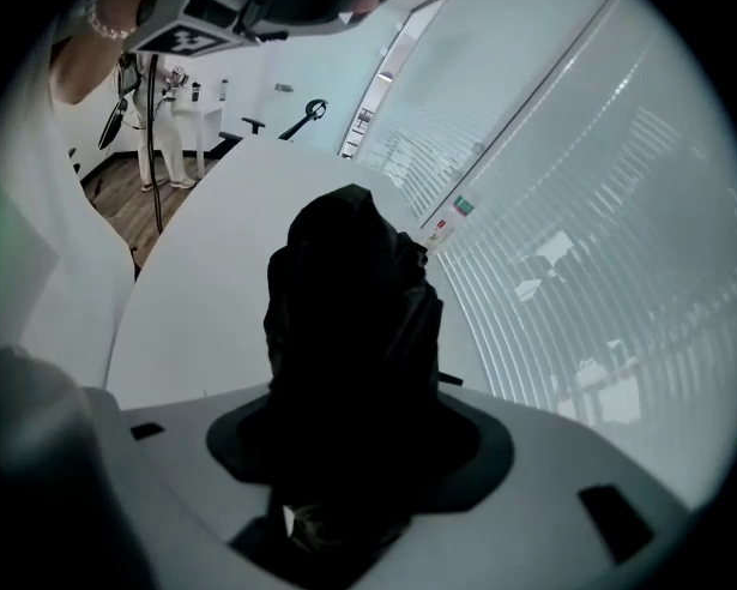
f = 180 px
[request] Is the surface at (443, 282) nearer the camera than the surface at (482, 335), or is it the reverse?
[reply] the surface at (482, 335)
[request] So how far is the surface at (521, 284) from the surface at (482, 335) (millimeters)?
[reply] 147 mm
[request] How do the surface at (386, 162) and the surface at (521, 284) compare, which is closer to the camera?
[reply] the surface at (521, 284)
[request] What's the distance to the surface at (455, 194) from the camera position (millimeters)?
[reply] 440 mm
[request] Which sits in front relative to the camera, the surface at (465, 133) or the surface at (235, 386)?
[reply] the surface at (235, 386)
